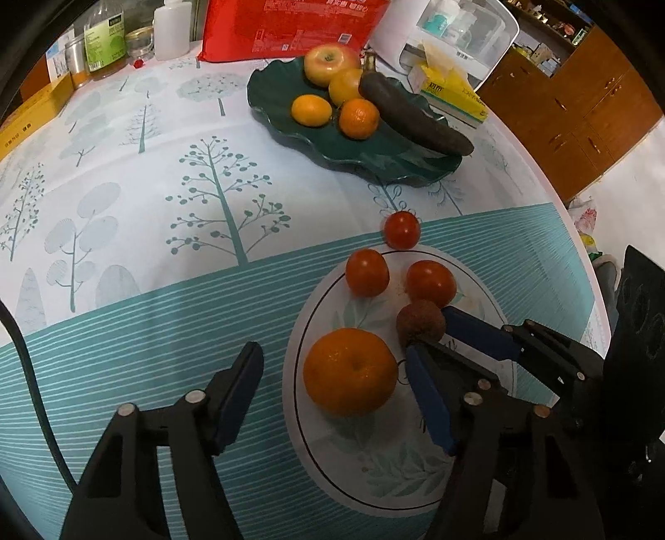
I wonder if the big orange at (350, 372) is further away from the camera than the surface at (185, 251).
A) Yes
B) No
B)
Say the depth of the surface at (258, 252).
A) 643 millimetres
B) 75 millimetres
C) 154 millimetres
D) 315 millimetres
C)
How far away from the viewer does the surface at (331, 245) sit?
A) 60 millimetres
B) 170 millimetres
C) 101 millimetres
B)
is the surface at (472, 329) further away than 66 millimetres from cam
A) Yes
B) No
A)
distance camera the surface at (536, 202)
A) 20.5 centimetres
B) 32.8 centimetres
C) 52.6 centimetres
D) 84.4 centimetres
B)
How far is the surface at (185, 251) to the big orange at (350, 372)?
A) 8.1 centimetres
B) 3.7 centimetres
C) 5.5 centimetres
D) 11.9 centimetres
D)
